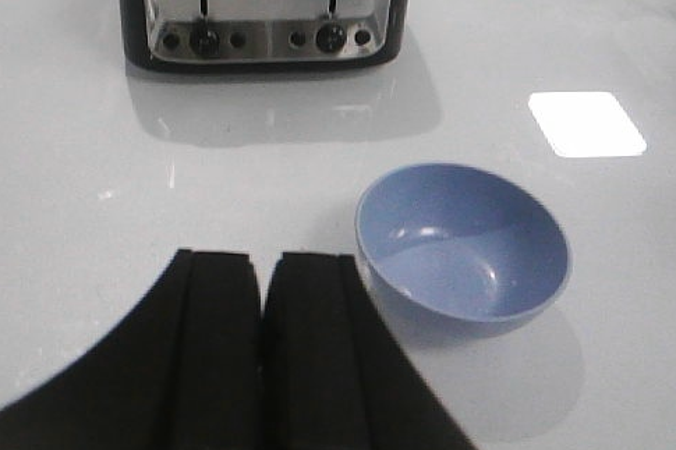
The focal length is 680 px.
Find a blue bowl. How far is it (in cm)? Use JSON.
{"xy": [455, 238], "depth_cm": 49.8}
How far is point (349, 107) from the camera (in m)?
0.626
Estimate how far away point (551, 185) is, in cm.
55.3
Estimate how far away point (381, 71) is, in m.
0.669
